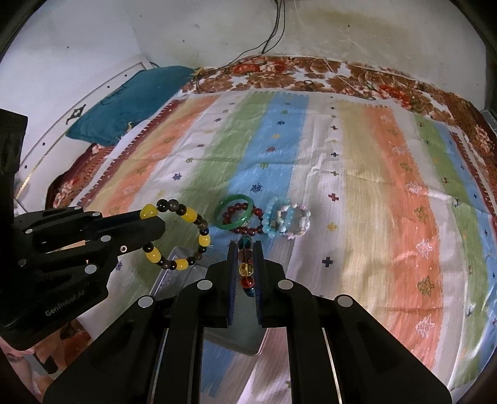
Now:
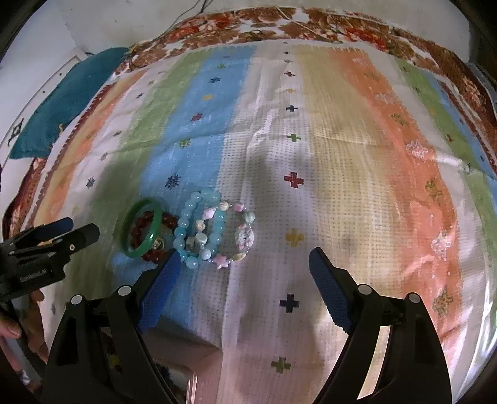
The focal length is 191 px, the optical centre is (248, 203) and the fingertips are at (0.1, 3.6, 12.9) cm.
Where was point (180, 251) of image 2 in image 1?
[265, 227]
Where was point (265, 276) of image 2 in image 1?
[314, 246]
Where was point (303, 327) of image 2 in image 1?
[334, 275]
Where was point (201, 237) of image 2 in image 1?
[280, 220]
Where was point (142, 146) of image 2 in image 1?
[227, 160]
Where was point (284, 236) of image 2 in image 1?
[326, 226]
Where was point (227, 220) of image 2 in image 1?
[294, 214]
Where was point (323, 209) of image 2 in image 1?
[348, 215]
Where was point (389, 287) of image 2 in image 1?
[385, 265]
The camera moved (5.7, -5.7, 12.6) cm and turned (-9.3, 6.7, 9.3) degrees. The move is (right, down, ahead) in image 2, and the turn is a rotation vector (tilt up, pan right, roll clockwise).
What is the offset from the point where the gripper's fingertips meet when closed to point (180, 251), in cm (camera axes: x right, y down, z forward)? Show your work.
In image 1: (265, 227)
Lens distortion: too large to triangulate
Depth ≈ 16.4 cm
Right of the camera ≈ -6.2 cm
Down from the camera ≈ 4.4 cm
From the fingertips = (right, down, depth) - fingertips = (-6.2, 4.4, 16.4) - (0.1, 3.6, 12.9) = (-6.3, 0.8, 3.5) cm
Would closing now pinch that exact spot? no
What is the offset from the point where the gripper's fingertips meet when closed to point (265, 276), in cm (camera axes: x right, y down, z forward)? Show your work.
In image 1: (314, 246)
Lens distortion: small
With the camera's turn undone = (314, 246) rotated by (9.3, -6.7, -9.3) degrees = (292, 205)
Parallax in y = 205 - 276 = -71 px
Pixels from centre = 205 - 203 = 2 px
Depth = (focal length · move down - pixels from centre · move ahead) / parallax = (191 · (-5.7) - 2 · 12.6) / (-71) = (-1088.7 - 25.2) / (-71) = -1113.9 / (-71) = 15.7 cm
Right of the camera ≈ 1.5 cm
Down from the camera ≈ 6.4 cm
From the fingertips = (right, down, depth) - fingertips = (1.5, 6.4, 15.7) - (0.1, 3.6, 12.9) = (1.4, 2.8, 2.8) cm
Would closing now pinch that exact spot? no
